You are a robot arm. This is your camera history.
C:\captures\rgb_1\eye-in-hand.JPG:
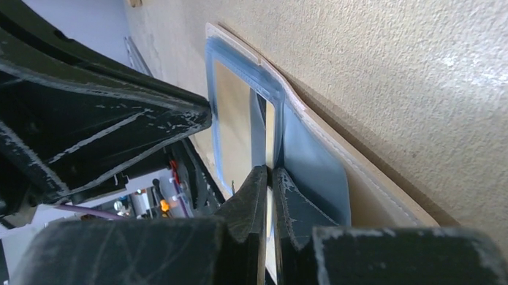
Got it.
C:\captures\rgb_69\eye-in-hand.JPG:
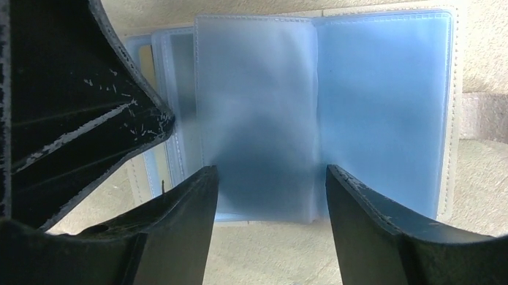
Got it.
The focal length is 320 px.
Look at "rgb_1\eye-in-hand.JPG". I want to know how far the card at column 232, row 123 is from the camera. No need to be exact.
~18 cm
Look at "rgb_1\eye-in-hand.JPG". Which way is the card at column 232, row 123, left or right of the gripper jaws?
left
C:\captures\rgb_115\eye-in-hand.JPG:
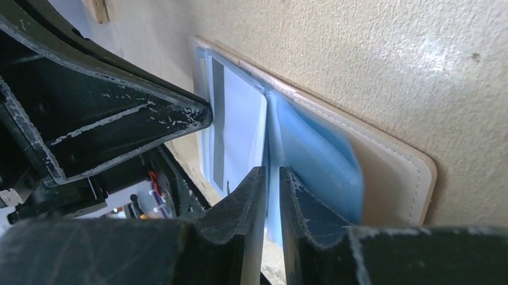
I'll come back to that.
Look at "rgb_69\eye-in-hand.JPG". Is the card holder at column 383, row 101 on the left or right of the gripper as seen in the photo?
right
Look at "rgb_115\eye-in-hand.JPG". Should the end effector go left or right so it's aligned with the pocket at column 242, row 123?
left
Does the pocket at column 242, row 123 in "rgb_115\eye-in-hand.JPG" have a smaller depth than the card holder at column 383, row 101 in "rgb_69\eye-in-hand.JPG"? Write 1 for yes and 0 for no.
0
